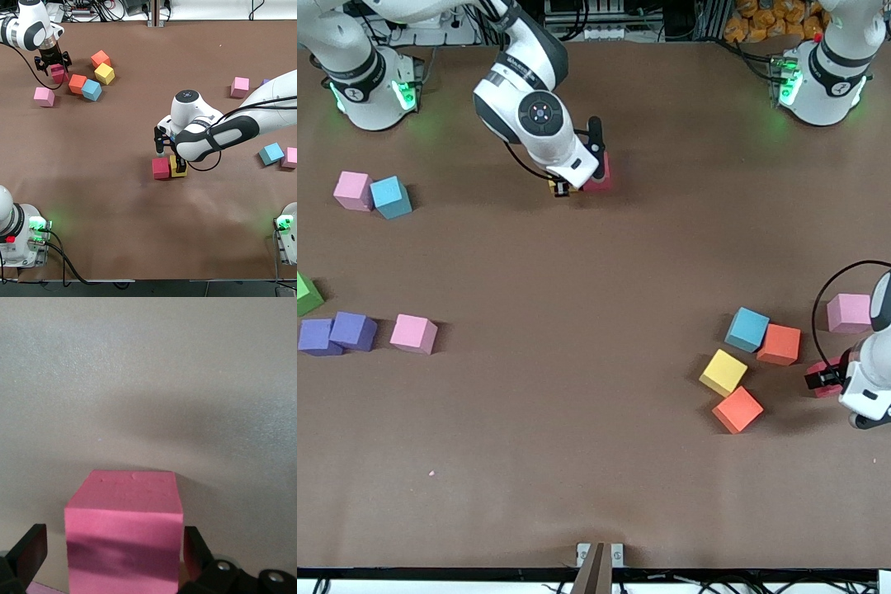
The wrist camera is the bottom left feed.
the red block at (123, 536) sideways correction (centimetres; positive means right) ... 0.7
